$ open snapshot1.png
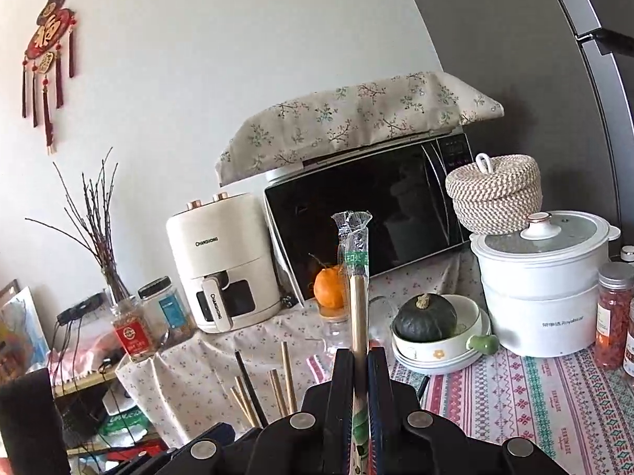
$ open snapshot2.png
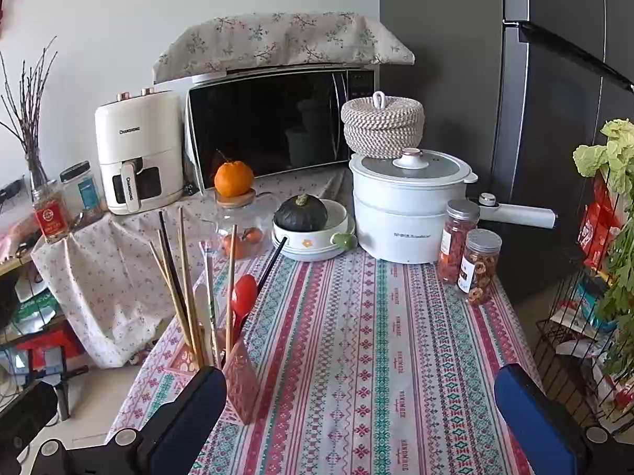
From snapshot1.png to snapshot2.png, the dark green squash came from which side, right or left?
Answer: right
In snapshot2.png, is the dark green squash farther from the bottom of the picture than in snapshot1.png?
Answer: yes
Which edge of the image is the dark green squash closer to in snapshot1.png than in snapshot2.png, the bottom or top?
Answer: bottom
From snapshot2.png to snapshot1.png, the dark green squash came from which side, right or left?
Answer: left
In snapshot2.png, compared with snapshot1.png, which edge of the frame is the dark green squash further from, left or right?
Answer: right
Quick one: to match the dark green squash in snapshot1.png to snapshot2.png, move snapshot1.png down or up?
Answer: up
